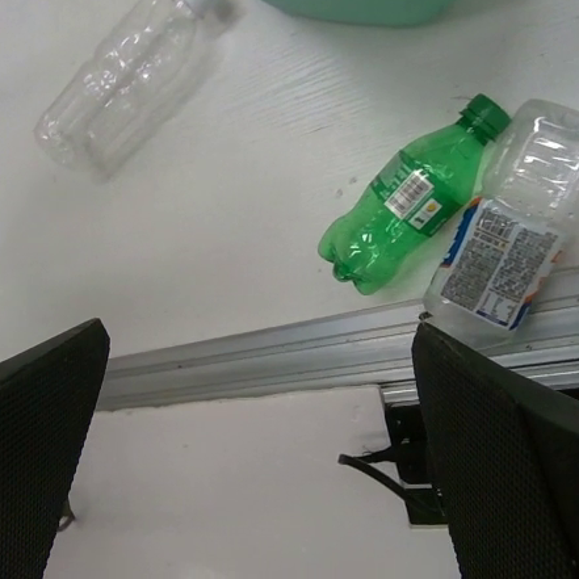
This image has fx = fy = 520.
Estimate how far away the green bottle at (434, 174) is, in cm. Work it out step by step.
Actual size ≈ 16.2 cm
Opposite edges: (334, 277), (501, 107)
Size in the image = sqrt((501 - 334)^2 + (277 - 107)^2) = 238 px
Distance = focal length * actual size / size in the image = 520 * 16.2 / 238 = 35.4 cm
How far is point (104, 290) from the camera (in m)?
0.545
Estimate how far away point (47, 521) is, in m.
0.113
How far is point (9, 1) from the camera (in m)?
0.532
